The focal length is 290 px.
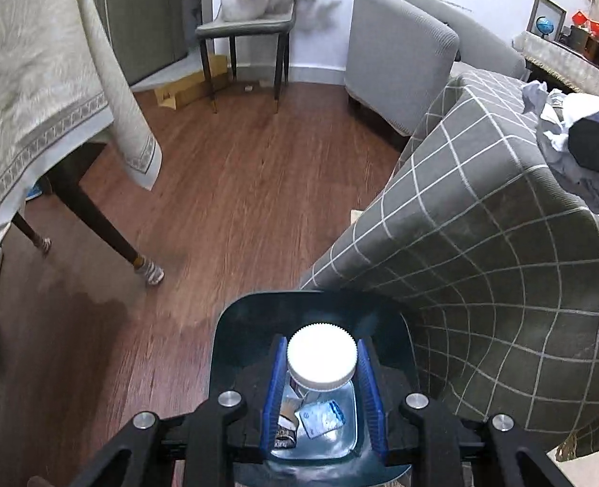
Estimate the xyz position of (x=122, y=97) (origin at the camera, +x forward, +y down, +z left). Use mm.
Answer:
(333, -219, 262)

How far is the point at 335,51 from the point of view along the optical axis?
1365 millimetres

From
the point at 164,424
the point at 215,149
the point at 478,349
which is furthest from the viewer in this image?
the point at 215,149

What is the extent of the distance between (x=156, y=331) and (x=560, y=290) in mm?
700

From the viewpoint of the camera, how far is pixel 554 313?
13.4 cm

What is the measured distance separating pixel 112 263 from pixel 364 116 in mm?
1172

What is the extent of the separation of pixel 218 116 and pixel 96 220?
3.028 ft

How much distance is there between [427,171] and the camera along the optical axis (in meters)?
0.213

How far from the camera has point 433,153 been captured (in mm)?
215

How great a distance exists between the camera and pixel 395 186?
0.804 ft

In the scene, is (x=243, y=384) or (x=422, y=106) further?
(x=422, y=106)

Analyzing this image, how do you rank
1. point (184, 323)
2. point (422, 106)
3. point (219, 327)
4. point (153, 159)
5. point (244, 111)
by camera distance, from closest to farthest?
point (219, 327)
point (153, 159)
point (184, 323)
point (422, 106)
point (244, 111)

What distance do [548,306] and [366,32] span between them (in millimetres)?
1142

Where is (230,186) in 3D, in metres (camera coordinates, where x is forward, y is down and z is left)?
(0.899, -0.182, 0.219)

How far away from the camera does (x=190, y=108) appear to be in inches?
51.02

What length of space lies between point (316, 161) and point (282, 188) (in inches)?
7.36

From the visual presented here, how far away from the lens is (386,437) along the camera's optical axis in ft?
0.201

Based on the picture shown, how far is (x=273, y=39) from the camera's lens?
4.369ft

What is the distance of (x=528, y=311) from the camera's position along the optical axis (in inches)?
6.54

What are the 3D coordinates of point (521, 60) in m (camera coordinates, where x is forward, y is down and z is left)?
(0.816, -0.850, -0.941)

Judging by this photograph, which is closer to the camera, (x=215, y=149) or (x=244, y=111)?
(x=215, y=149)

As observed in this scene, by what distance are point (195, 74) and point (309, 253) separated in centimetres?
128.7

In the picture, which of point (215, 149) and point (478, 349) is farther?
point (215, 149)
